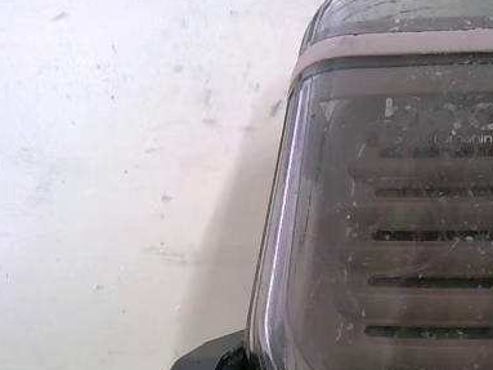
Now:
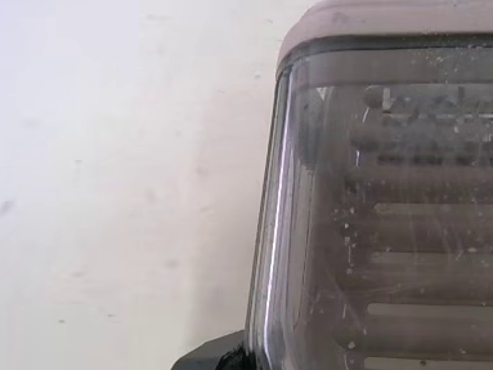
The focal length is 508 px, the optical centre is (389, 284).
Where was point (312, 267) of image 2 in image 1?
moved
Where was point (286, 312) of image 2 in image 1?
moved
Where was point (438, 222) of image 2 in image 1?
moved
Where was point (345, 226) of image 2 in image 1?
moved
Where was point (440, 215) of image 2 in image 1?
moved
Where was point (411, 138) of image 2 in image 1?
moved
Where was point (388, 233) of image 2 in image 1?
moved
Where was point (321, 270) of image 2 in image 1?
moved
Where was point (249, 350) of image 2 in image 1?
on the gripper
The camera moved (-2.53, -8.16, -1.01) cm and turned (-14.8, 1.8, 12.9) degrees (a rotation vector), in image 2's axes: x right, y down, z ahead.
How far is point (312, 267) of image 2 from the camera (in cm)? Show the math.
In image 1: it moved, so can't triangulate
Depth by eye ≈ 8.3 cm
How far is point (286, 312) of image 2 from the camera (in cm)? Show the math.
In image 1: it moved, so can't triangulate
Depth by eye ≈ 8.2 cm
